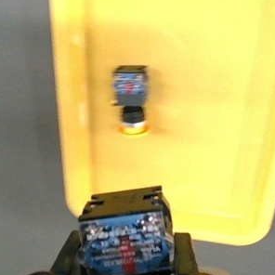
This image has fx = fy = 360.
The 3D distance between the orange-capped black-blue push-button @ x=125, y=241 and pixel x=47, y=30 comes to 334 millimeters.
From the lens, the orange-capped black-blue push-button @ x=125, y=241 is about 142 millimeters away.
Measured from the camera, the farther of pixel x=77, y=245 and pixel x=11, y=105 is pixel x=11, y=105.
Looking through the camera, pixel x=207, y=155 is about 452 millimeters away.
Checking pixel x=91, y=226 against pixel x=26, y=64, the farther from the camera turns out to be pixel x=26, y=64.
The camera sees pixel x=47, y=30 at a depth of 416 millimeters.
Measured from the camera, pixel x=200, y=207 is 492 millimeters away.
